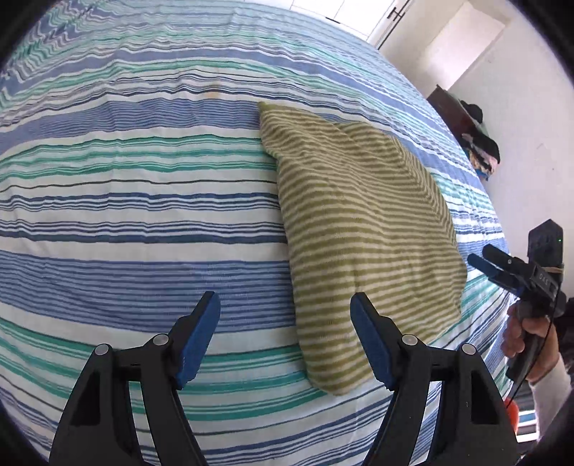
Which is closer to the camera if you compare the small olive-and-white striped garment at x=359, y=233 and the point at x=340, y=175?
small olive-and-white striped garment at x=359, y=233
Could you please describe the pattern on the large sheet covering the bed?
It has wavy stripes in blue, green and white tones.
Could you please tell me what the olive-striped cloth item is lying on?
On the striped bedsheet
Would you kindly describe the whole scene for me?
A bundled cloth item with fine olive and pale stripes is spread out on a bed with a striped sheet. Black gripper fingers reach in from the bottom of the view, and a hand holding another black gripper is visible on the right. Some dark items and a pale floor can be seen beyond the bed.
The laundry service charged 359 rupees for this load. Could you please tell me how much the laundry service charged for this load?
359 rupees
